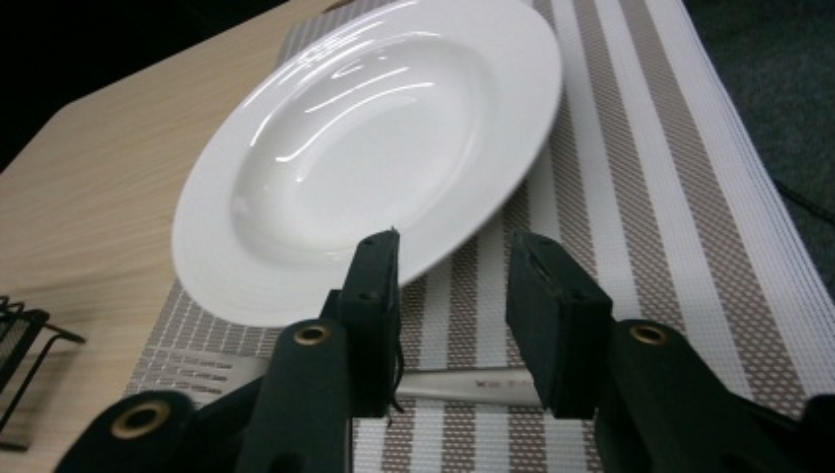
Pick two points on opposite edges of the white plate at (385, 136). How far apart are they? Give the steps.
Physical size ≈ 20.1 cm
Edge pixels: (188, 292), (545, 24)
Size in pixels = √((545 - 188)² + (292 - 24)²) = 446 px
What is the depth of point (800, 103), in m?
0.883
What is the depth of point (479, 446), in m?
0.138
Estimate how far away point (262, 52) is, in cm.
42.5
